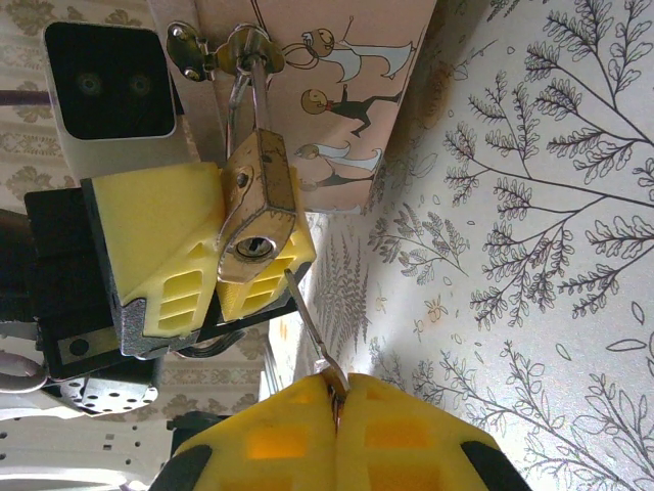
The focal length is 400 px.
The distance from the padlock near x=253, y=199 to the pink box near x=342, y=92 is 87 mm.
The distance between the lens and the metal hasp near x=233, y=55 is 125 mm.
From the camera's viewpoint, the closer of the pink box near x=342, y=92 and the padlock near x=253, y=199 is the padlock.
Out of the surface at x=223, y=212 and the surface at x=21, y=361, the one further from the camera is the surface at x=21, y=361.
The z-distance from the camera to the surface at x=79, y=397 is 248 mm.
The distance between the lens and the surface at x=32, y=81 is 670 mm.
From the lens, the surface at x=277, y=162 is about 88 mm away.
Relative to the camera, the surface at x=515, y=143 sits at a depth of 130 mm.
